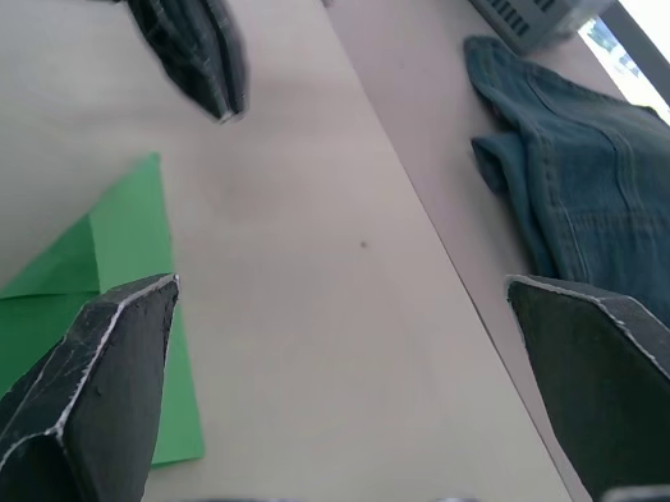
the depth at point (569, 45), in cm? 57 cm
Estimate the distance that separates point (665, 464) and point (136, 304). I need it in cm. 8 cm
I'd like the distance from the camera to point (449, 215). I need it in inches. 14 in
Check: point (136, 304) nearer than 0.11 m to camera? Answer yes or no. yes
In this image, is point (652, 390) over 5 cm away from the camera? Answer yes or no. yes
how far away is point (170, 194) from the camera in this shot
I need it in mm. 237 mm
